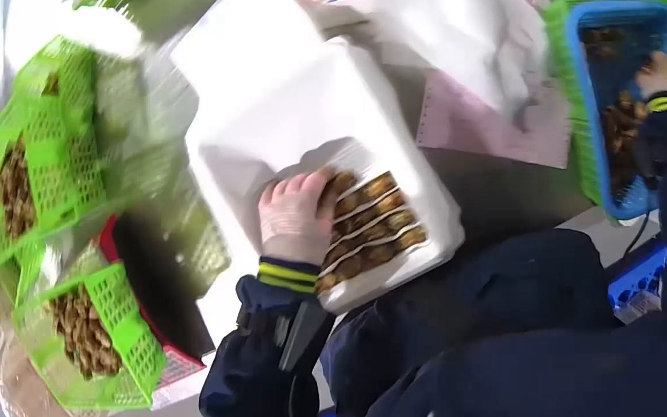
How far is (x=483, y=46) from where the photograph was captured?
40.6cm

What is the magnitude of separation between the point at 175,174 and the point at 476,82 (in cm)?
47.6

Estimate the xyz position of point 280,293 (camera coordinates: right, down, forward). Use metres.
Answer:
(-0.055, 0.082, 0.343)

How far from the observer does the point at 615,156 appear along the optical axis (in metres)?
0.39

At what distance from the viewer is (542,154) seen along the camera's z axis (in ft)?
1.51

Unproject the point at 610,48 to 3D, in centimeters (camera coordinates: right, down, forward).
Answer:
(37.9, -25.3, 36.0)

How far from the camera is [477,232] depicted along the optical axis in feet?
1.70

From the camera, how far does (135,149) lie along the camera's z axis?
540 mm

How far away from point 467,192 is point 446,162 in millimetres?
57

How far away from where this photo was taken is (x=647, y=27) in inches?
12.63

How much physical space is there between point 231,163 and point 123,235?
0.37 m

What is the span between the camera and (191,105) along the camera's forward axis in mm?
517

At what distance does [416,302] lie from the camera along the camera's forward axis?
0.40 metres

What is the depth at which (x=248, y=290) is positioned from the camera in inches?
13.70

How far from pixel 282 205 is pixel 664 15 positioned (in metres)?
0.59

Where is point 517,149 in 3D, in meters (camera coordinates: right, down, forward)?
(0.264, -0.093, 0.463)

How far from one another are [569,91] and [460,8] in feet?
0.64
